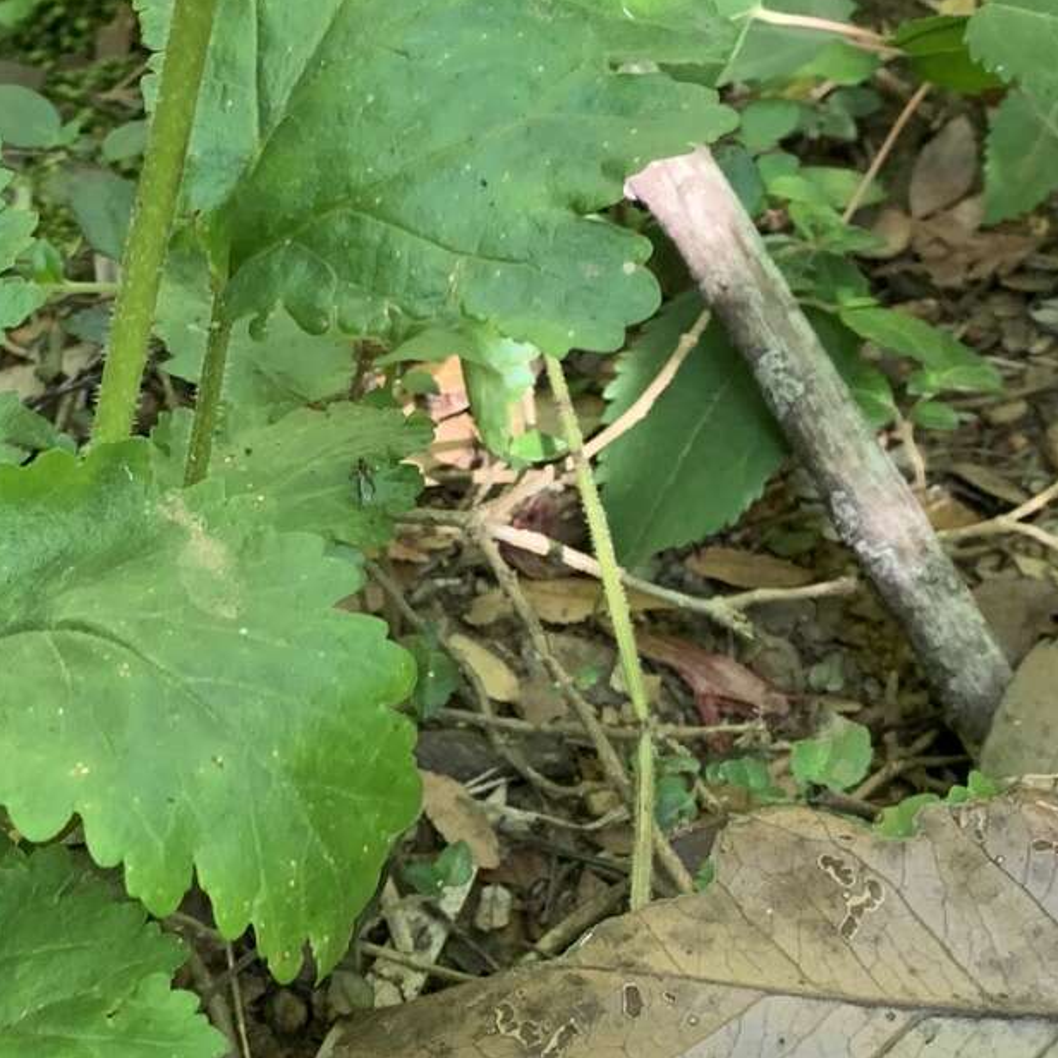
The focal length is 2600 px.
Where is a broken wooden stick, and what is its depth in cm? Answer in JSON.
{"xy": [830, 437], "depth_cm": 36.4}
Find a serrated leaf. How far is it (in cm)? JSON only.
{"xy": [435, 11], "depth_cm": 30.4}
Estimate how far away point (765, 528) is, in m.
0.384
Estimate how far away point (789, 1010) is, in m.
0.289
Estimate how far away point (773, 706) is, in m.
0.361
